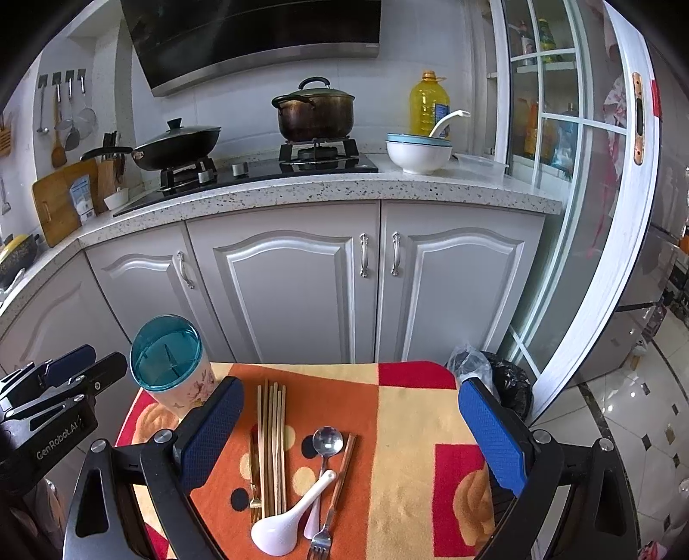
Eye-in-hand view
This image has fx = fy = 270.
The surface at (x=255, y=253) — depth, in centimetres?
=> 57
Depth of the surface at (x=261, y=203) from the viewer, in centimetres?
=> 47
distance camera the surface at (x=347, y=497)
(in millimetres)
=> 266
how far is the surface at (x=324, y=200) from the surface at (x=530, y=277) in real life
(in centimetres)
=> 64
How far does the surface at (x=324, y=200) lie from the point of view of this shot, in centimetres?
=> 48
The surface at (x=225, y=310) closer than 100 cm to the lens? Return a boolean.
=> true
